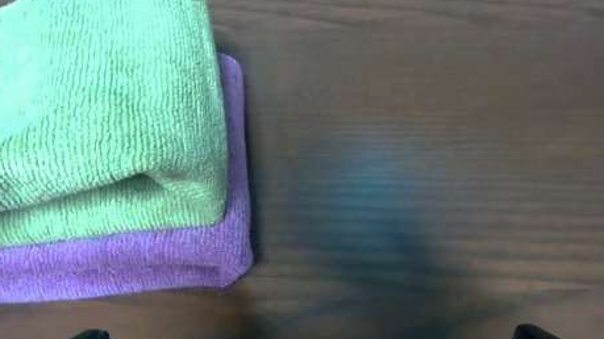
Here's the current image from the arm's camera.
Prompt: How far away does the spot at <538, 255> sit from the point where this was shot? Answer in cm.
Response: Somewhere near 19.3 centimeters.

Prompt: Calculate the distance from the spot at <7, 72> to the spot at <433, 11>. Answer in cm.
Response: It comes to 24.8 centimeters.

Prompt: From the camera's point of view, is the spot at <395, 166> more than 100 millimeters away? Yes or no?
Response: Yes

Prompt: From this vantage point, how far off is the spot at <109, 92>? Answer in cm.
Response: I'd say 14.3 centimeters.

